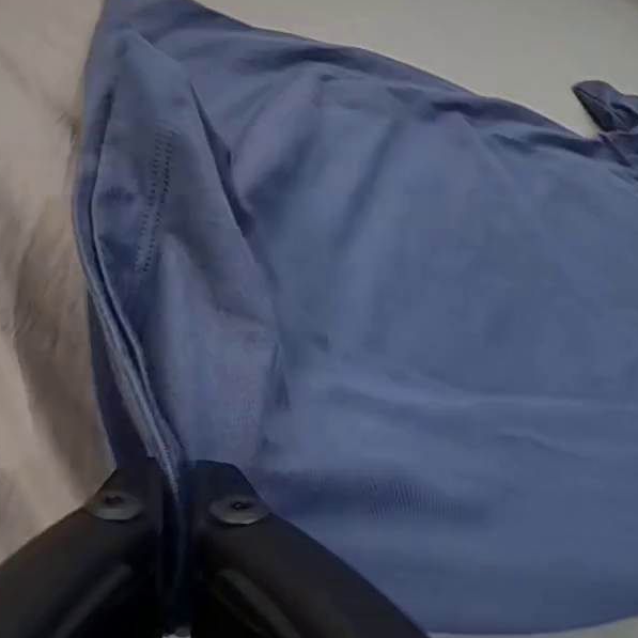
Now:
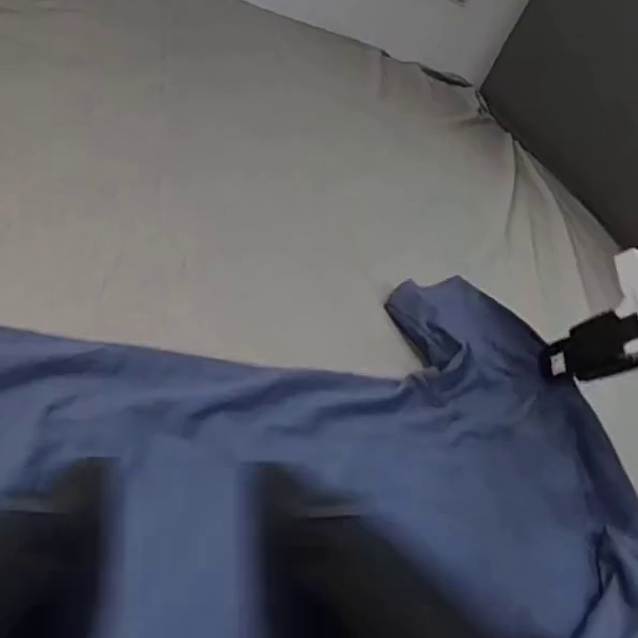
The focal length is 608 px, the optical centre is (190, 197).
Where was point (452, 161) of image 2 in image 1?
out of view
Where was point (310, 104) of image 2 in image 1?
out of view
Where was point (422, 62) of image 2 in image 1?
out of view
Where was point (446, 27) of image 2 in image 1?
out of view
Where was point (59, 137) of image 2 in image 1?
out of view
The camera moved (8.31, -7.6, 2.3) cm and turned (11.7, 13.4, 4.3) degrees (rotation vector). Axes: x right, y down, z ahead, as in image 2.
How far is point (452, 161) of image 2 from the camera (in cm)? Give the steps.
Same point in image 1: out of view, so can't triangulate
Estimated depth ≈ 100.0 cm
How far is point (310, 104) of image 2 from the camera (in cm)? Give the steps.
Same point in image 1: out of view, so can't triangulate
Estimated depth ≈ 94.6 cm
